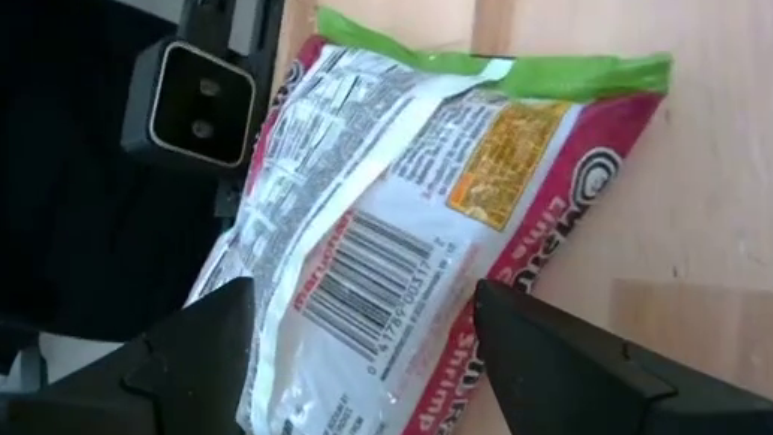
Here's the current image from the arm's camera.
side shift to align with the barcode at 355,301 (mm; count right as positive):
-2
